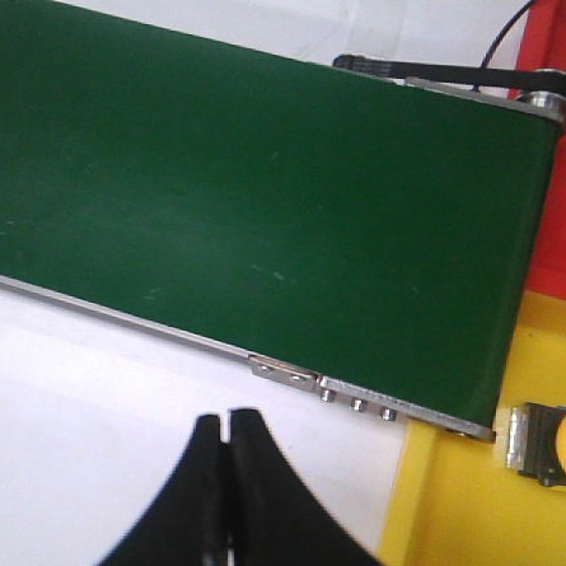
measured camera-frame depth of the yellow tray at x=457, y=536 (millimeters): 322
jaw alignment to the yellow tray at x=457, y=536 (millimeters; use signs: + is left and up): -117, -160
